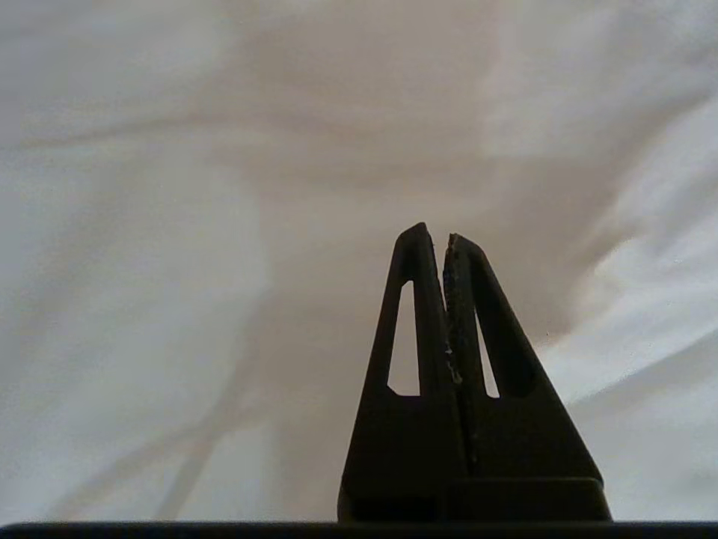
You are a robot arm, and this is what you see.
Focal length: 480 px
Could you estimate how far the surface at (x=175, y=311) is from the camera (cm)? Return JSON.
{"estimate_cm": 20.4}

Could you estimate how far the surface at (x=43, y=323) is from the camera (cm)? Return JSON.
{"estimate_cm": 21.5}

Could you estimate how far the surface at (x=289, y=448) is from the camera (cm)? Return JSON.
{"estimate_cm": 19.4}

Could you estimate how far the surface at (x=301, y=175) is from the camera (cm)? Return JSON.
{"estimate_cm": 17.8}

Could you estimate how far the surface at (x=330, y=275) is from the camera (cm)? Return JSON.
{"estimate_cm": 18.2}

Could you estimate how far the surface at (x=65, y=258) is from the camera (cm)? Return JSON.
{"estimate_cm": 21.1}

